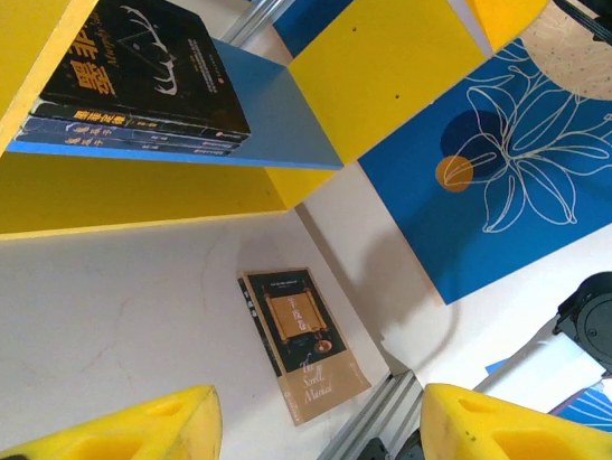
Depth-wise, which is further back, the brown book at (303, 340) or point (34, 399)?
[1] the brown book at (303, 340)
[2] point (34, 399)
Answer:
1
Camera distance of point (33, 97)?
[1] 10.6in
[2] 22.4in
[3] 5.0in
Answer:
1
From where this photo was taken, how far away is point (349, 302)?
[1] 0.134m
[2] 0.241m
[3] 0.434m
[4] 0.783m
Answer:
4
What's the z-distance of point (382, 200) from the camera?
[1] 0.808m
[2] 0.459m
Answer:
1
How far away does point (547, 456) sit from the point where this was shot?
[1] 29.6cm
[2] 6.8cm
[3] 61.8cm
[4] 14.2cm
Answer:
2
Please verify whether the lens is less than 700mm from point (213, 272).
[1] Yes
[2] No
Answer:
1
